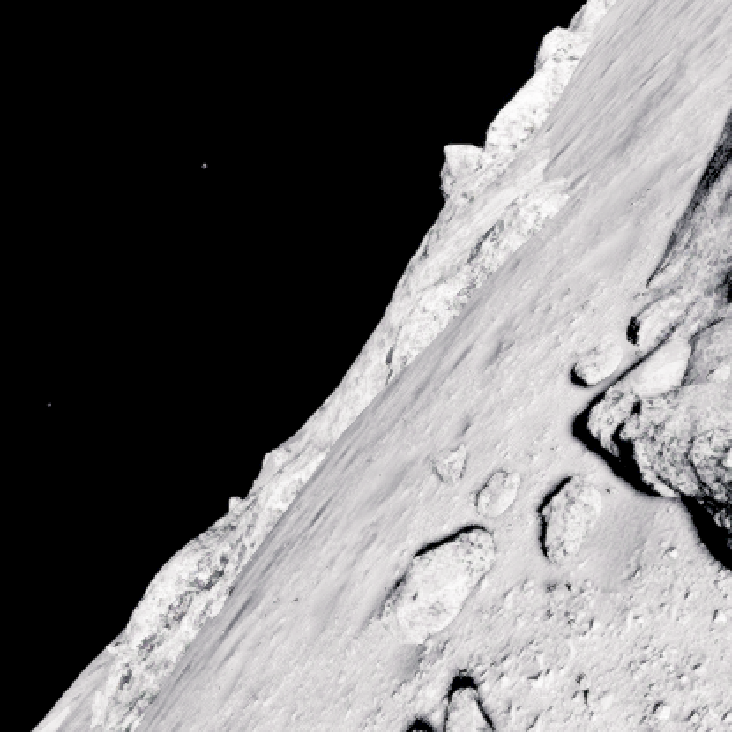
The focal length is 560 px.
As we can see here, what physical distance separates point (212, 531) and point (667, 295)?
51.1ft

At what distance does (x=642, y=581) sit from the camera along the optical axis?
3.85 m

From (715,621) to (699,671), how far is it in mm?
295

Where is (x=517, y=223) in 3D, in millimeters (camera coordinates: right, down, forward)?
(3105, -2915, 11049)

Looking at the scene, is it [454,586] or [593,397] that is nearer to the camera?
[454,586]

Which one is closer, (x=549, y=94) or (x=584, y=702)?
(x=584, y=702)

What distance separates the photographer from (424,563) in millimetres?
5246

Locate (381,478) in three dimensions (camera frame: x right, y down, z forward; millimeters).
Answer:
(277, 1639, 8504)

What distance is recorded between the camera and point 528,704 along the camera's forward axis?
12.9 feet

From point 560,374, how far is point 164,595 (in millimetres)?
13720

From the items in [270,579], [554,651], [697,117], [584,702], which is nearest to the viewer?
[584,702]

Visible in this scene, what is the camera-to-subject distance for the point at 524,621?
4421 millimetres

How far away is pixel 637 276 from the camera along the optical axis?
6426 millimetres

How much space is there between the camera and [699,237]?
5.61 metres

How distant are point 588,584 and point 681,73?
10.4 metres

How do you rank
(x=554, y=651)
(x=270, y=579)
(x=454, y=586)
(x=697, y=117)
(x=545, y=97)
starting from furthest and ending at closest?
(x=545, y=97), (x=270, y=579), (x=697, y=117), (x=454, y=586), (x=554, y=651)

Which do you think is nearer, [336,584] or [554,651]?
[554,651]

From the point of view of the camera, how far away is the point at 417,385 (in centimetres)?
1049

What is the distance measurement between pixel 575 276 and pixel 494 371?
1780 mm

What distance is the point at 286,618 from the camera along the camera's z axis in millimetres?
8109

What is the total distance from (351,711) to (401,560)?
1523 millimetres

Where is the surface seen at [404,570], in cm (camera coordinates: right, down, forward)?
(45, 217, 620)

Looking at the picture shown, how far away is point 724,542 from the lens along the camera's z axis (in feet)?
11.7
